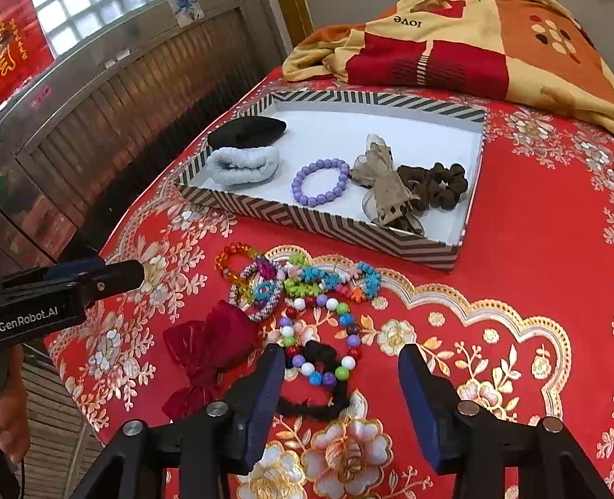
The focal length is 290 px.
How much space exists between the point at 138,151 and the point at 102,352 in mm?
414

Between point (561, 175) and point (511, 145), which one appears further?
point (511, 145)

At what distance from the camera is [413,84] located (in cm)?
41.0

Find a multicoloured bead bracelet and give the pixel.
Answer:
(320, 339)

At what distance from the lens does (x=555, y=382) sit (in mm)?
138

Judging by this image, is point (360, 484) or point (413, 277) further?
point (413, 277)

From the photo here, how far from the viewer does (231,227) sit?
12.42 inches

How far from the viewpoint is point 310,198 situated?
29.2 cm

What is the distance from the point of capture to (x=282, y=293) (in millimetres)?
247

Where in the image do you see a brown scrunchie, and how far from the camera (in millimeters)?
(438, 184), 260 millimeters

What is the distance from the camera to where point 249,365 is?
8.52 inches

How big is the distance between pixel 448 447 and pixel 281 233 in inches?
9.81

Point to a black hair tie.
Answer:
(315, 409)

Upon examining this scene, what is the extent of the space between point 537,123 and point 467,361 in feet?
1.233

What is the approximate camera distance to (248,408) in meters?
0.078

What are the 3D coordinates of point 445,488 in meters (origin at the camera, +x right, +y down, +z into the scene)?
(0.085, 0.151, 0.125)

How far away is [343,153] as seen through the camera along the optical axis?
339 mm

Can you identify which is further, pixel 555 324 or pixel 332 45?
pixel 332 45

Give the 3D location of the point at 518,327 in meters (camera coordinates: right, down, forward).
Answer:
(0.157, 0.056, 0.172)

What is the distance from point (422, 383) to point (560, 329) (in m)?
0.173
